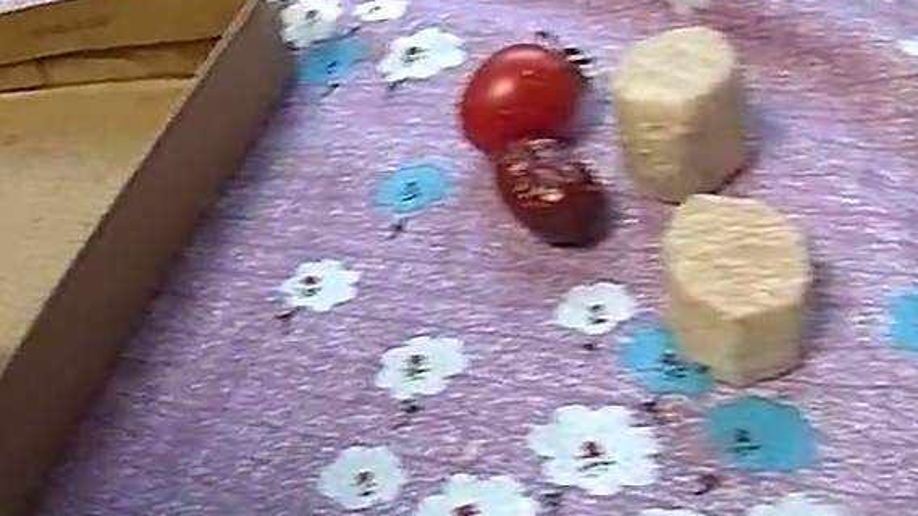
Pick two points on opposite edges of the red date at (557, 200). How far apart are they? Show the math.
Physical span: about 3.0 cm
Opposite edges: (515, 146), (591, 243)
Span in pixels = sqrt((591 - 515)^2 + (243 - 146)^2) = 123 px
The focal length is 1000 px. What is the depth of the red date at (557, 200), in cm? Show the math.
Distance = focal length * physical span / span in pixels = 1000 * 3.0 / 123 = 24.4 cm
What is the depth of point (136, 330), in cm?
26.8
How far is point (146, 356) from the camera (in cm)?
26.0
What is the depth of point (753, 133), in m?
0.244
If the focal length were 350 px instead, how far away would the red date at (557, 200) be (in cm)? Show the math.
Distance = focal length * physical span / span in pixels = 350 * 3.0 / 123 = 8.5 cm
